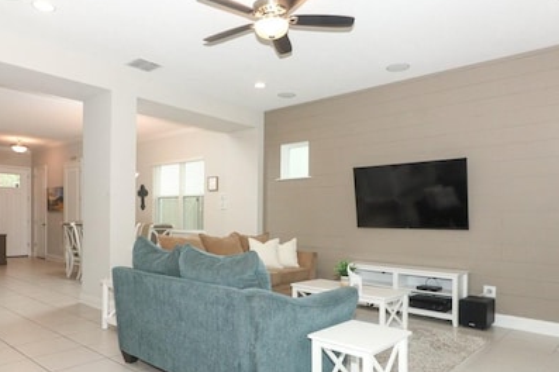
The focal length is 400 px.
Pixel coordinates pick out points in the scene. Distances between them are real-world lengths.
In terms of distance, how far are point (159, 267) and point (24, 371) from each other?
1.34 meters

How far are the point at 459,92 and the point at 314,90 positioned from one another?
6.30 ft

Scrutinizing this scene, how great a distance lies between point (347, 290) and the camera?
8.85 ft

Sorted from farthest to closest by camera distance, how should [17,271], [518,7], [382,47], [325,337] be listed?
1. [17,271]
2. [382,47]
3. [518,7]
4. [325,337]

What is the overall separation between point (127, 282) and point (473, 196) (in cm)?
396

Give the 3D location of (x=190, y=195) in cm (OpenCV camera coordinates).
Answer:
(-180, 21, 805)

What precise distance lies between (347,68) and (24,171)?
31.8 feet

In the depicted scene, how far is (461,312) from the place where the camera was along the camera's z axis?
4.43 meters

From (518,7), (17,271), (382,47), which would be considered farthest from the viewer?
(17,271)

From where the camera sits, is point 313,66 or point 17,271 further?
point 17,271

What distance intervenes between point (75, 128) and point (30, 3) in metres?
5.12

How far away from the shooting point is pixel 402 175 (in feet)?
17.4

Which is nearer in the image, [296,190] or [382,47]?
[382,47]

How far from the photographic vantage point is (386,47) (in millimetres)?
4477

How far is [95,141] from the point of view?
5.23 metres

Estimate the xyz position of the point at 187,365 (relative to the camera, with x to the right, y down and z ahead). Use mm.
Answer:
(-610, 1196, 2542)

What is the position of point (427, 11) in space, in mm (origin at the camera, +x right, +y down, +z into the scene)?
(1291, -1507, 3754)

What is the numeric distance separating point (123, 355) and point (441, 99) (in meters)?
4.56

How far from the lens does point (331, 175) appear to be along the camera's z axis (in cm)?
616

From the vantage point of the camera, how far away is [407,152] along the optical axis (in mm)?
5392

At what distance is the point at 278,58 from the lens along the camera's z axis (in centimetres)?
481

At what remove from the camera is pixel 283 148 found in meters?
6.88
